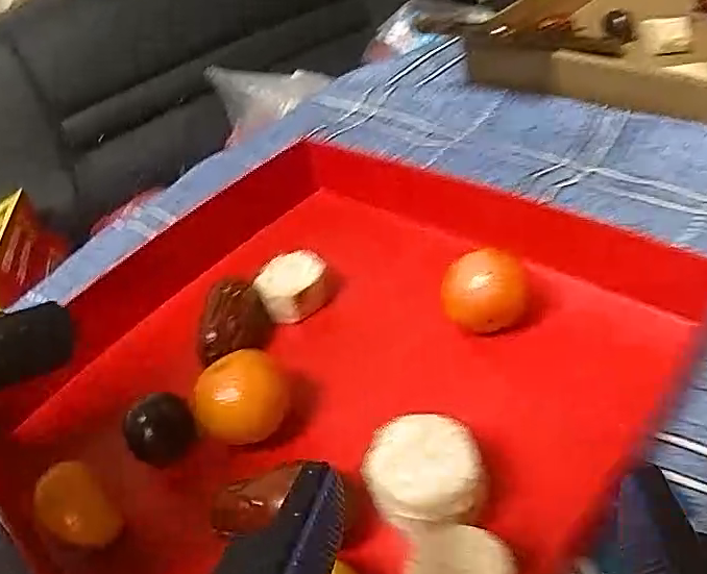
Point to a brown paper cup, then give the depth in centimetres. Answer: I can't find the brown paper cup in this picture.
